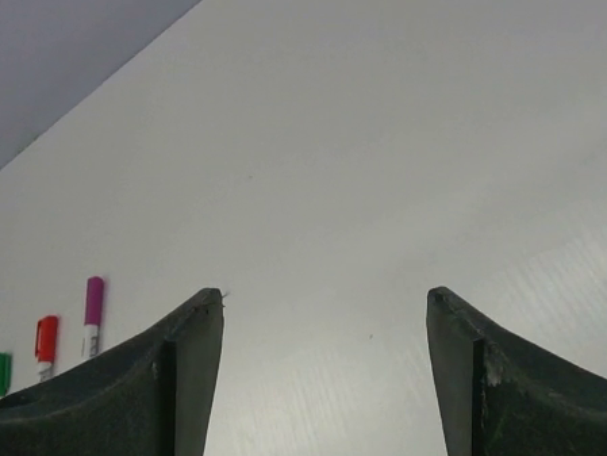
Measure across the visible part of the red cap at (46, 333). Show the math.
True size ~ 3.7 cm
Endpoints: (44, 360), (48, 315)
Apparent size = sqrt((48 - 44)**2 + (360 - 315)**2) = 45 px
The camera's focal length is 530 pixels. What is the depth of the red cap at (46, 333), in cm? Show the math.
Depth = focal length * true size / apparent size = 530 * 3.7 / 45 = 43.6 cm
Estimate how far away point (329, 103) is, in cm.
38.2
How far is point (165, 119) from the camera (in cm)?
48.3
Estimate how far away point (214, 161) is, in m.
0.425
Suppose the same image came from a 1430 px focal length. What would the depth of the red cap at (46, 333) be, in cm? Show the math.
Depth = focal length * true size / apparent size = 1430 * 3.7 / 45 = 117.6 cm
